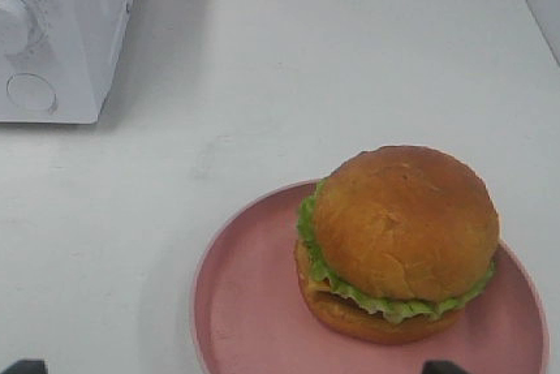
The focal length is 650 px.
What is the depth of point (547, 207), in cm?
47.7
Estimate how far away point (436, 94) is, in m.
0.57
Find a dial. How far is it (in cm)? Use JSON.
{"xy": [5, 26], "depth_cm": 43.4}
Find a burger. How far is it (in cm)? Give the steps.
Pixel: (399, 228)
Edge pixels: (296, 244), (496, 244)
Span in pixels = 496 - 296 = 200 px
Actual span ~ 11.2 cm
Depth = focal length * actual span / span in pixels = 650 * 11.2 / 200 = 36.4 cm
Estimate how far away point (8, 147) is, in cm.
52.4
